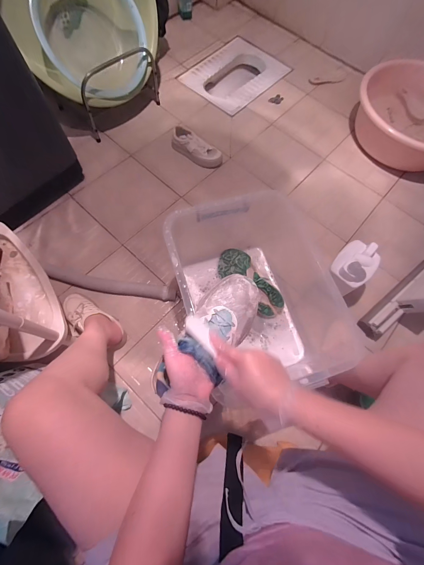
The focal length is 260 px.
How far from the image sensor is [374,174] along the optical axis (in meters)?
1.13

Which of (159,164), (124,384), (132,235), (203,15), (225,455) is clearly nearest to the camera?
(225,455)

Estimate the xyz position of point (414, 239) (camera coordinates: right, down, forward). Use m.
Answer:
(0.761, -0.160, 0.975)

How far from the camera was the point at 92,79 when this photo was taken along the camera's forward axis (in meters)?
0.96

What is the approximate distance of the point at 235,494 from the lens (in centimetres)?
39.7

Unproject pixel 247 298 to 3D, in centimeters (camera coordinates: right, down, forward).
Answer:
(6.4, 2.8, 47.1)

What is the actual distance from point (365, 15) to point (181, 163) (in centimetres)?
115.6

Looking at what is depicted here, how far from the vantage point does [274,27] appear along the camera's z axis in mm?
1410

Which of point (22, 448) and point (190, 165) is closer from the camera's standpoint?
point (22, 448)

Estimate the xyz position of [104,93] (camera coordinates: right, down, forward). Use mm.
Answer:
(-421, -742, 1018)

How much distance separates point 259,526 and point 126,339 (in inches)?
23.47

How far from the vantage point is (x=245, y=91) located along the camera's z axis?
1292 millimetres

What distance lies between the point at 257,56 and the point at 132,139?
864 mm

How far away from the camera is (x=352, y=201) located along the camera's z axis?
1.05m

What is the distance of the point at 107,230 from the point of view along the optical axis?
902 mm

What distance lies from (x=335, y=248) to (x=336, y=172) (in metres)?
0.40

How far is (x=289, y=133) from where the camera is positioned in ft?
3.90

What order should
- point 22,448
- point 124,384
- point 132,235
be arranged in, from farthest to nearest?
point 132,235 > point 124,384 > point 22,448

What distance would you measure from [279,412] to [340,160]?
3.916 ft

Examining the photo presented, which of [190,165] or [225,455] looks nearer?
[225,455]

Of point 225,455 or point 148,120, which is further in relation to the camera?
point 148,120

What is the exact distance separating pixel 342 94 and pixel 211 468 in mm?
1658

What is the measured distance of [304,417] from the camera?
31.6 cm
